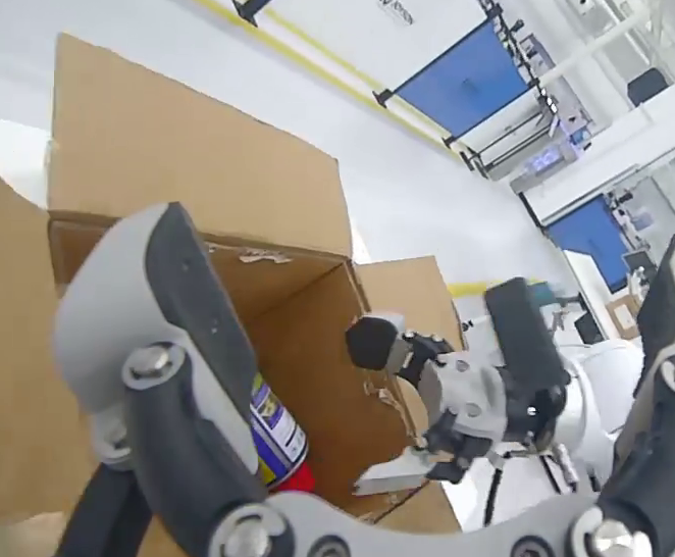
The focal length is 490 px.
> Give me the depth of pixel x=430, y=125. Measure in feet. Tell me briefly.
The distance between the lens and pixel x=430, y=125 is 14.2 feet.
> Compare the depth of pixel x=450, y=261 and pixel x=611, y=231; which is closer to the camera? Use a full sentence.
Of pixel x=611, y=231 and pixel x=450, y=261, the one nearer the lens is pixel x=450, y=261.
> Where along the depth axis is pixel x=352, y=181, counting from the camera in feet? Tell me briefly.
Along the camera's viewing axis, pixel x=352, y=181 is 8.9 feet out.
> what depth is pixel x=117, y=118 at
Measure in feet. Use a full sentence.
From the look of it, pixel x=117, y=118 is 1.1 feet from the camera.
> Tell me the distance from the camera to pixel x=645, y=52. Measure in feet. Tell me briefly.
From the lens, pixel x=645, y=52 is about 20.3 feet away.
